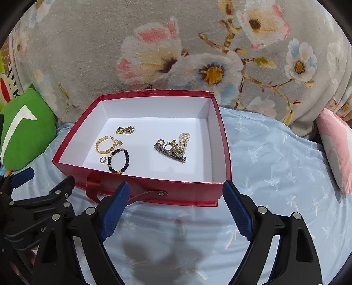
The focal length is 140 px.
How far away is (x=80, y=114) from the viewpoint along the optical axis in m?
0.400

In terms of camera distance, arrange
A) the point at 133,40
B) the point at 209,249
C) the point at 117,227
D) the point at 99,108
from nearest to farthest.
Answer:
the point at 209,249 < the point at 117,227 < the point at 133,40 < the point at 99,108

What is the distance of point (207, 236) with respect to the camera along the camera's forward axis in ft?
0.609

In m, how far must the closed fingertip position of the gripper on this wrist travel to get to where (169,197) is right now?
0.099

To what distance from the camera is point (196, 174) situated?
274mm

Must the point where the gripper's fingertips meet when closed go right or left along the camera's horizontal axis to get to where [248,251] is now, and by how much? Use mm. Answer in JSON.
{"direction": "right", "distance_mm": 31}

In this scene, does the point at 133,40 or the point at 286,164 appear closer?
the point at 133,40

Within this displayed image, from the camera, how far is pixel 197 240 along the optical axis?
181mm

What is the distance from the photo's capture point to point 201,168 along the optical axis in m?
0.284

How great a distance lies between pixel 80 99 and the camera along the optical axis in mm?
351

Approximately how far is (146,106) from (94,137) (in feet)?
0.571

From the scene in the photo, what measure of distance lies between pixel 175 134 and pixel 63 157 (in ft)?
0.924

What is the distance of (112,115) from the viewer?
0.398 meters

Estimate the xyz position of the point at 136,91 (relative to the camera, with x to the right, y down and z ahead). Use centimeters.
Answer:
(-11.0, -15.0, 33.2)

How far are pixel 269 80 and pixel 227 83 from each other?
0.465 ft

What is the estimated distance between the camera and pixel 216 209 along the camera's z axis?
22.4 centimetres

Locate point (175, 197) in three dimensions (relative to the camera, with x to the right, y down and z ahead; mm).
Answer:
(-3, 81, 211)

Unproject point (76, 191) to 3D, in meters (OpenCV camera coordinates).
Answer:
(-0.228, 0.101, 0.235)

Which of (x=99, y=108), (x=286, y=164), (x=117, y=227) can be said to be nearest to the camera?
(x=117, y=227)

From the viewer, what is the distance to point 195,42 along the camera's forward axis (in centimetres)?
25.5

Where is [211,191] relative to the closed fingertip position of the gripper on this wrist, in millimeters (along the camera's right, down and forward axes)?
(48, 26, 53)

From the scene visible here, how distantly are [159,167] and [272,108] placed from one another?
1.423 feet

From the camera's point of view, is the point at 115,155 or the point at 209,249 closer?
the point at 209,249

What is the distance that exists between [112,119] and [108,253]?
0.375 metres

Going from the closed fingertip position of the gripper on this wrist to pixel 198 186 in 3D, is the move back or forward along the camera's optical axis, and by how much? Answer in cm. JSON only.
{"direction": "forward", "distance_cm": 4.2}

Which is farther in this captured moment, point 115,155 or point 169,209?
point 115,155

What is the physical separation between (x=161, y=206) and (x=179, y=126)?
0.218m
